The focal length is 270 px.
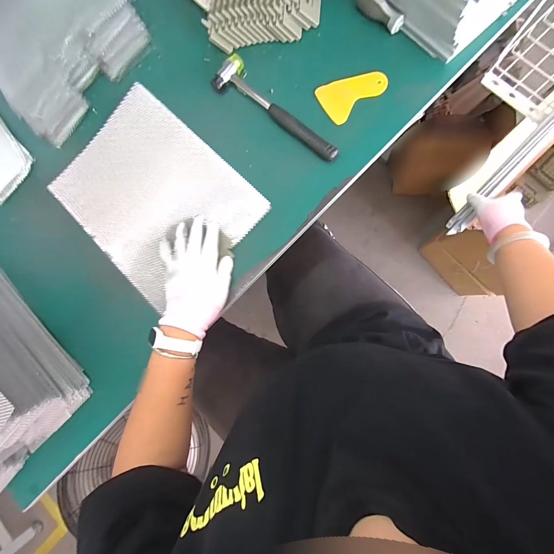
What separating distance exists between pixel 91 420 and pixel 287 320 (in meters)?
0.45

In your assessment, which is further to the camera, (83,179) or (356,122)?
(83,179)

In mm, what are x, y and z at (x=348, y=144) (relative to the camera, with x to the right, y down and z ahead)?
(111, -207, 429)

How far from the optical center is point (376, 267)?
1.12 metres

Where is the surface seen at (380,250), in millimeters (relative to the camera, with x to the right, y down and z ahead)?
(422, -108, 1121)

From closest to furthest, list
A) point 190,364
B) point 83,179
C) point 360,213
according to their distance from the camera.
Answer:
1. point 190,364
2. point 83,179
3. point 360,213

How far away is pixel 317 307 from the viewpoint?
0.56 meters

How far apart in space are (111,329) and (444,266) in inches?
40.49

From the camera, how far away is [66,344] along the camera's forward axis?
524mm

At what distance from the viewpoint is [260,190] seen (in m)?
0.43

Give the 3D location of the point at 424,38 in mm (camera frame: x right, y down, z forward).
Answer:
(221, -358, 412)

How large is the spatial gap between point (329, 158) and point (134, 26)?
39.8cm

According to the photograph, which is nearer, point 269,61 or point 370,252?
point 269,61

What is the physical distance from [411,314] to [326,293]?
17.0 cm

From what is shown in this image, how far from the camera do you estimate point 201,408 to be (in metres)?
0.51

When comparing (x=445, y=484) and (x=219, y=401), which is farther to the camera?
(x=219, y=401)

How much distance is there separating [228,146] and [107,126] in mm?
228

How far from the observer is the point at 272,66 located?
457 millimetres

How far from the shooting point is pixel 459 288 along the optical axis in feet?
3.21

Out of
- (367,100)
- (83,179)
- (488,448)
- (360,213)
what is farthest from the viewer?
(360,213)

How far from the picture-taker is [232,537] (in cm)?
22.3

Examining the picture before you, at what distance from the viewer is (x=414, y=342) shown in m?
0.48

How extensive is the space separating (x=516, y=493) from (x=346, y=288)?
41.6 centimetres
